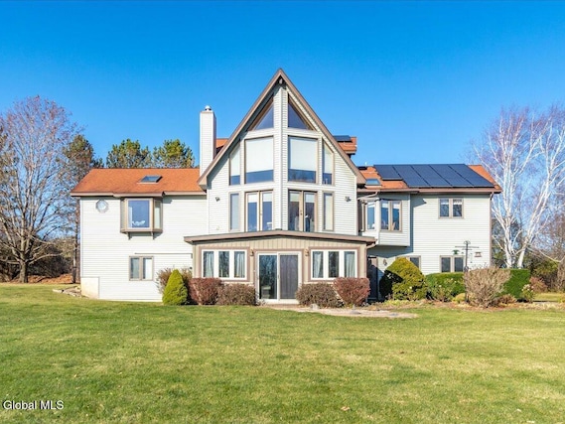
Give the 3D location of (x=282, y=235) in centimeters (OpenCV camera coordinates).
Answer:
(0, 100, 1995)

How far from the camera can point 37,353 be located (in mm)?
9279

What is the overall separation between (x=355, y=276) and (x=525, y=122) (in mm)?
19452

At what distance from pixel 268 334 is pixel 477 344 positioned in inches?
184

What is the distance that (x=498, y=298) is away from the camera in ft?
59.3

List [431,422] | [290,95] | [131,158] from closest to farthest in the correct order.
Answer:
1. [431,422]
2. [290,95]
3. [131,158]

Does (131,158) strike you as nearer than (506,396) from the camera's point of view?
No

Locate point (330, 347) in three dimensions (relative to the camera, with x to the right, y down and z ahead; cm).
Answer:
(99, 281, 990)

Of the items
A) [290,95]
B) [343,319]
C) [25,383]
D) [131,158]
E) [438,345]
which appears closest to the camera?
[25,383]

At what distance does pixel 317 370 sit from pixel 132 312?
9549 mm

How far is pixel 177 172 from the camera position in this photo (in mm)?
26766

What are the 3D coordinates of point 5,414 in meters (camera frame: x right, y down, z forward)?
(-3.68, 2.69, 6.29)

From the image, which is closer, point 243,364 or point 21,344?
point 243,364

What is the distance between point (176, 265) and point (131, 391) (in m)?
17.3

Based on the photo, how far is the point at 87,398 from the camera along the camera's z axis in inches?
263

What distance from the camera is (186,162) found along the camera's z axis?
46575mm

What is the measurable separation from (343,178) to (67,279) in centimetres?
2744

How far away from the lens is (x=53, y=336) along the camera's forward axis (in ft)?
35.5

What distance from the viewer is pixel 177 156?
45946 mm

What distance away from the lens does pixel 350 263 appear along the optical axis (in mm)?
20016

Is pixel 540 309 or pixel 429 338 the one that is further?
pixel 540 309

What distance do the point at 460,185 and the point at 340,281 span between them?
9.78 meters

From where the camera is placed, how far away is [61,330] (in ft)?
37.7
